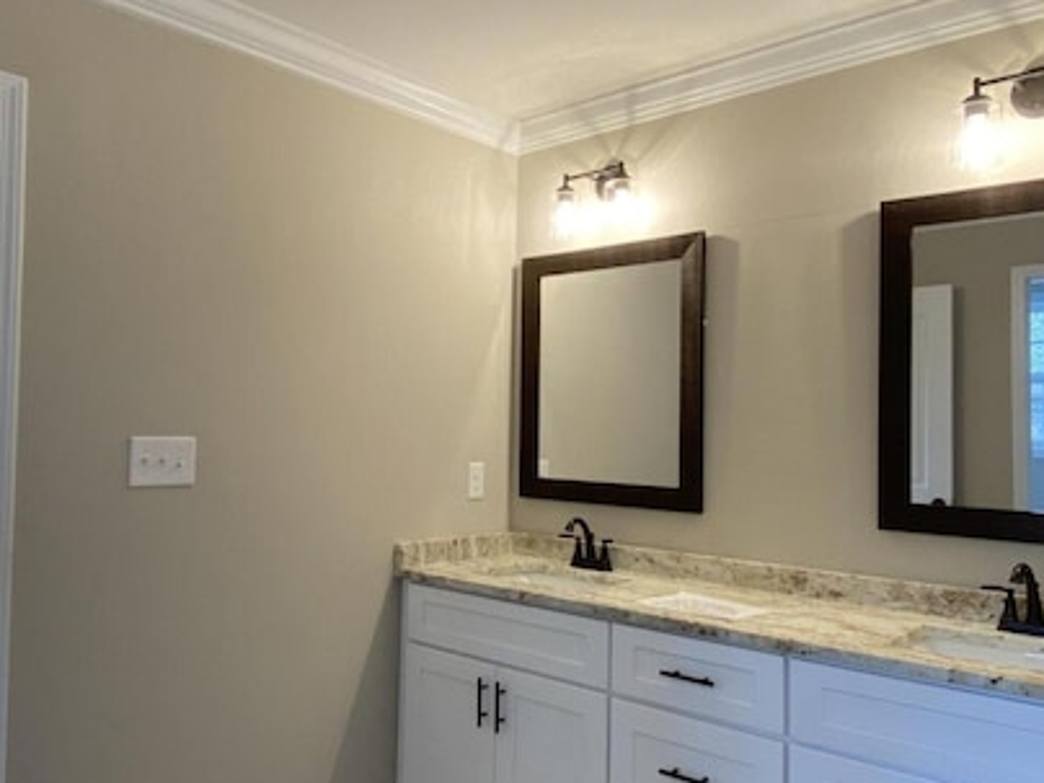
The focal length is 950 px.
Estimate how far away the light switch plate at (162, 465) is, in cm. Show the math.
Endpoints: (128, 462), (197, 462)
Physical size ≈ 17.5 cm
Size in pixels = 197 − 128 = 69 px
Distance from the camera = focal length × physical size ÷ size in pixels = 950 × 17.5 ÷ 69 = 240.9 cm
